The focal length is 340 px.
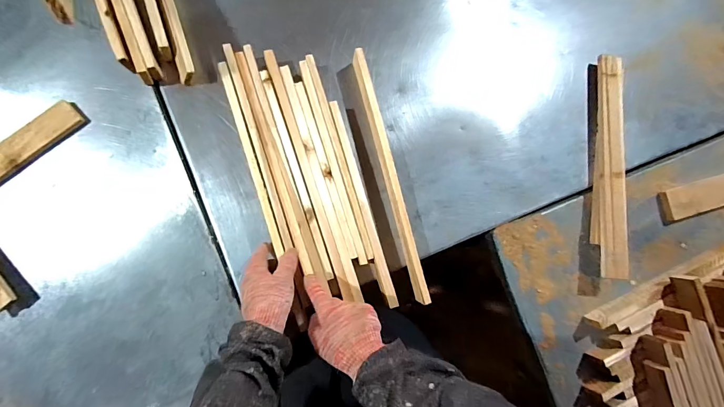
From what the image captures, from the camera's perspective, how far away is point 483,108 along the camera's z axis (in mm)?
735

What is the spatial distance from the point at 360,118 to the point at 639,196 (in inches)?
25.71

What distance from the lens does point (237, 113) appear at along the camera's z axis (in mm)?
609

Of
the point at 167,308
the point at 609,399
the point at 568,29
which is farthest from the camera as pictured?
the point at 568,29

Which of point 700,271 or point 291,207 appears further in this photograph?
point 700,271

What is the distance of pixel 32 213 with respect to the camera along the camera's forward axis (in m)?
0.604

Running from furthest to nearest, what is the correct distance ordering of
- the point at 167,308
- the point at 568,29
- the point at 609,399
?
the point at 568,29, the point at 609,399, the point at 167,308

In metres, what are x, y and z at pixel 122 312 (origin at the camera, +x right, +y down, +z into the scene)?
(-0.413, 0.188, 0.586)

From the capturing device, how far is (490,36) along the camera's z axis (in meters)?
0.755

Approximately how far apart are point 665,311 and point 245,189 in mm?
846

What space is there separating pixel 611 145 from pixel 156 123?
0.911 metres

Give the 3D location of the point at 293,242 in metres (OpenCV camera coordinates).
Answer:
(-0.117, 0.067, 0.585)

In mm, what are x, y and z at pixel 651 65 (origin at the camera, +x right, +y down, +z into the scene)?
(692, -329, 812)

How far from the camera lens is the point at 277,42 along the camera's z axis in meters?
0.692

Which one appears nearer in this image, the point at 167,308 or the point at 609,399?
the point at 167,308

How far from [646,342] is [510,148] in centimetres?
45.7

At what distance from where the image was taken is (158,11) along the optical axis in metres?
0.619

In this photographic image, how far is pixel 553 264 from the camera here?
2.418 ft

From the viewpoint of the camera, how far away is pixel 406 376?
0.427 m

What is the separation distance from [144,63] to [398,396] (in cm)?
66.1

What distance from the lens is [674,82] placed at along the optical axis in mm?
796

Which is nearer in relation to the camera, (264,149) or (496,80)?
(264,149)

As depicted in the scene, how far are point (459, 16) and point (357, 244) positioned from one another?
0.558 meters
